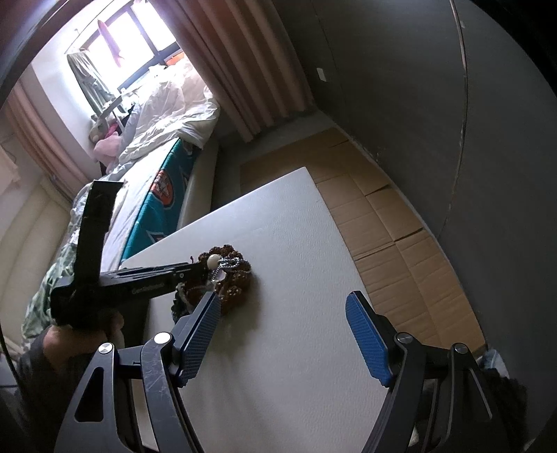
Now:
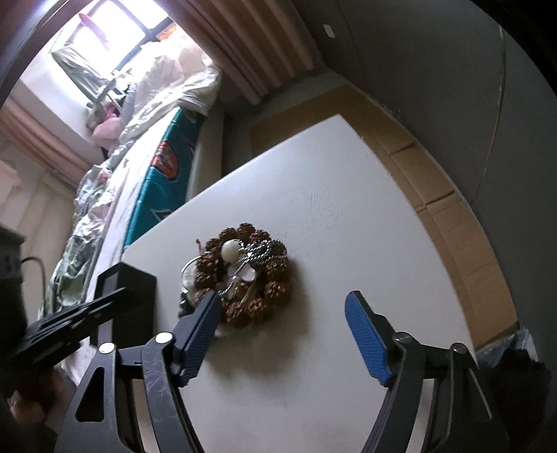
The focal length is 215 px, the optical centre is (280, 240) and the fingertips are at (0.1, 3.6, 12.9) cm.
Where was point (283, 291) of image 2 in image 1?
[239, 293]
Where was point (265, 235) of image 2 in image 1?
[239, 255]
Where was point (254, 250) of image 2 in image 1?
[227, 260]
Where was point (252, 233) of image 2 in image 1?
[230, 252]
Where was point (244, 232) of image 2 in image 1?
[225, 251]
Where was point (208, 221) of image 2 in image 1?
[197, 245]
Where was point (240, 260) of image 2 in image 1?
[217, 268]
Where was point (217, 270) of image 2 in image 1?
[204, 275]
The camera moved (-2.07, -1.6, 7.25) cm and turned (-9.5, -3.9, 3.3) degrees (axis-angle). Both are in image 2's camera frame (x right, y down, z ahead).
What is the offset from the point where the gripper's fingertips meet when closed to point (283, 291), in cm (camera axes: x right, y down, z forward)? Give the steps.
In image 1: (239, 293)
Lens distortion: small
With the camera's turn undone = (239, 293) rotated by (9.5, 3.9, -3.3) degrees = (257, 258)
Disparity in y = 258 - 291 = -33 px
Pixels from centre = 258 - 240 = 18 px
Depth = (focal length * move down - pixels from centre * move ahead) / disparity = (215 * (-1.6) - 18 * 7.25) / (-33) = (-344 - 130.5) / (-33) = -474.5 / (-33) = 14.4 cm
Right of the camera = (x - centre x) * depth / focal length = (283 - 280) * 14.4 / 215 = 0.2 cm
Down from the camera = (y - centre y) * depth / focal length = (291 - 240) * 14.4 / 215 = 3.4 cm
Offset = (right, down, depth) - fingertips = (0.2, 3.4, 14.4) - (0.1, 3.6, 12.9) = (0.1, -0.2, 1.5) cm
If I closed now, would that point be between the fingertips? maybe
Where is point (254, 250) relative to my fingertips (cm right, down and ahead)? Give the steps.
In image 1: (227, 260)
Lens distortion: too large to triangulate
Depth by eye: about 16.2 cm
Right of the camera = (x - centre x) * depth / focal length = (254 - 280) * 16.2 / 215 = -2.0 cm
Down from the camera = (y - centre y) * depth / focal length = (250 - 240) * 16.2 / 215 = 0.8 cm
Offset = (right, down, depth) - fingertips = (-2.0, 0.8, 16.2) - (0.1, 3.6, 12.9) = (-2.1, -2.8, 3.3) cm
If I closed now, would that point be between the fingertips? no
